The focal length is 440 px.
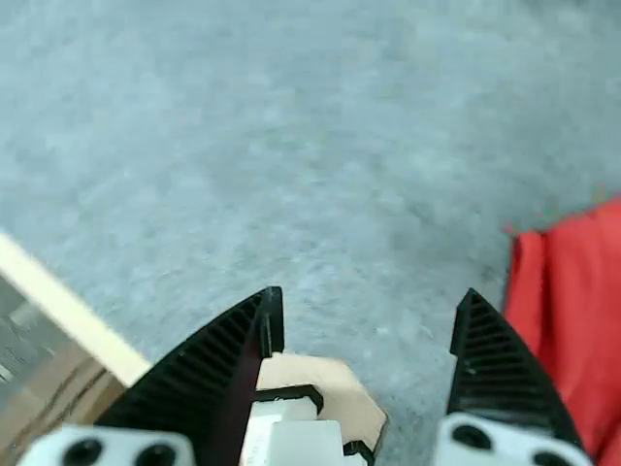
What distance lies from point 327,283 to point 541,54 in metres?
0.156

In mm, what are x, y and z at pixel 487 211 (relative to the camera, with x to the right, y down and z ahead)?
(100, -9, 235)

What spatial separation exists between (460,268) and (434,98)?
0.305 ft

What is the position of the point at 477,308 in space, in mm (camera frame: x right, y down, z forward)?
(45, 20, 112)

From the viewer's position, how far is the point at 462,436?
0.243ft

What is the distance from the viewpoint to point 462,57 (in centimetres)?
21.2

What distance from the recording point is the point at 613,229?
239mm

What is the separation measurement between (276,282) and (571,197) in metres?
0.164

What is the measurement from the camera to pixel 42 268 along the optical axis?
0.246 meters

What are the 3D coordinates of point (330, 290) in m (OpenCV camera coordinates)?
(0.018, 0.035, 0.249)

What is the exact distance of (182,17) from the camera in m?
0.207

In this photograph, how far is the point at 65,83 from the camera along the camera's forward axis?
0.216 metres

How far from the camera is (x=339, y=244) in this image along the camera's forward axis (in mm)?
240

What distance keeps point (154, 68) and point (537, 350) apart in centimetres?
26.2

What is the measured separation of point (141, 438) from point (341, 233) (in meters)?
0.176

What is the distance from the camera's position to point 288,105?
0.718ft

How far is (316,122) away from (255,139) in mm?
32

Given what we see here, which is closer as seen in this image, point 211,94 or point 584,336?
point 211,94

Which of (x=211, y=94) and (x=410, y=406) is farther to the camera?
(x=410, y=406)

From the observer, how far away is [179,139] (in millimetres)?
224
